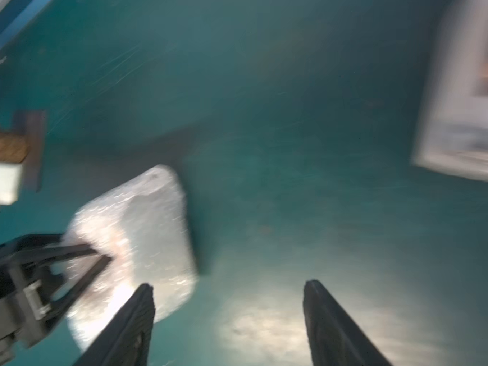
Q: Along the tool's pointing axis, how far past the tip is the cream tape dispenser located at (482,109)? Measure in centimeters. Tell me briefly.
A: About 7.4 cm, forward only.
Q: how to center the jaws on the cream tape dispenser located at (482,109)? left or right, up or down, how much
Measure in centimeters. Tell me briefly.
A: Just 14.6 cm to the right and 5.6 cm up.
